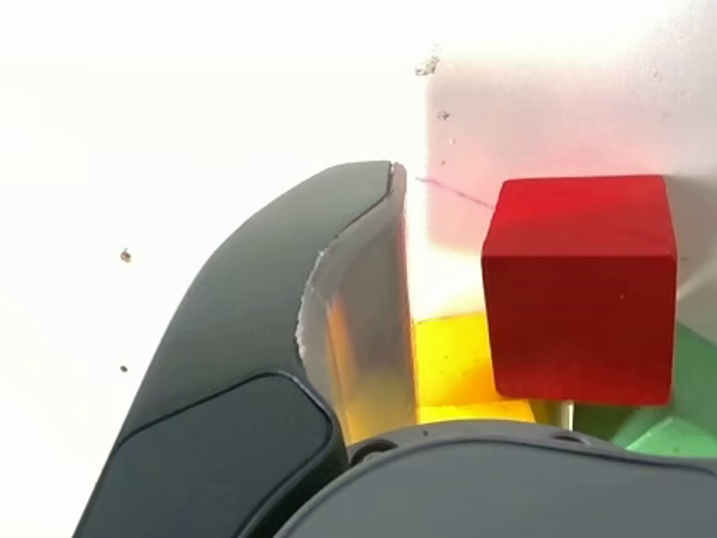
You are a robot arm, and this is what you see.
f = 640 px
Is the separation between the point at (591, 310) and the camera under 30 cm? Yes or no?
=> yes
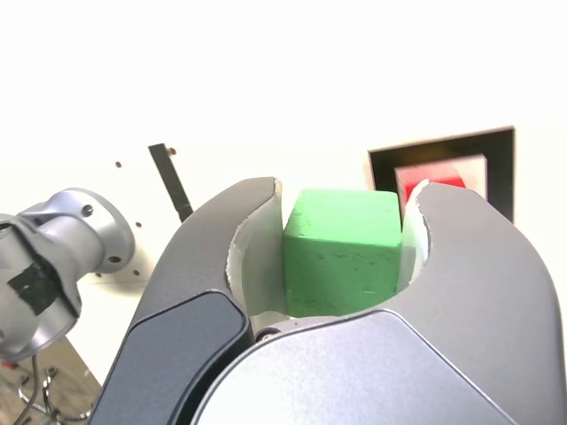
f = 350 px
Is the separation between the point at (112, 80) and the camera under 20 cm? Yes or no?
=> no
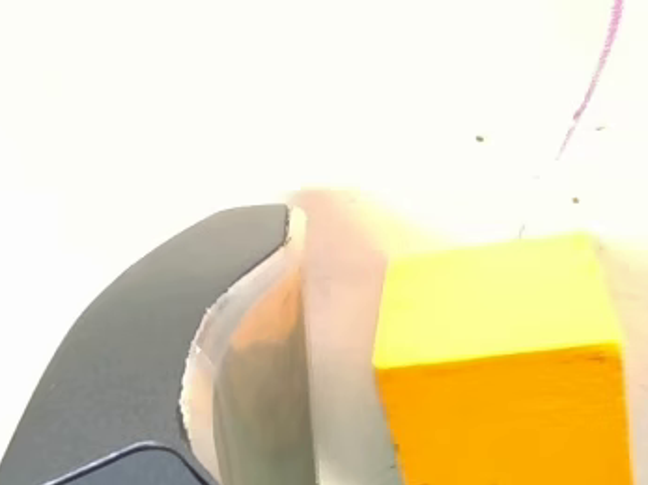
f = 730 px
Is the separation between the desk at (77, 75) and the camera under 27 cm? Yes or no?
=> yes
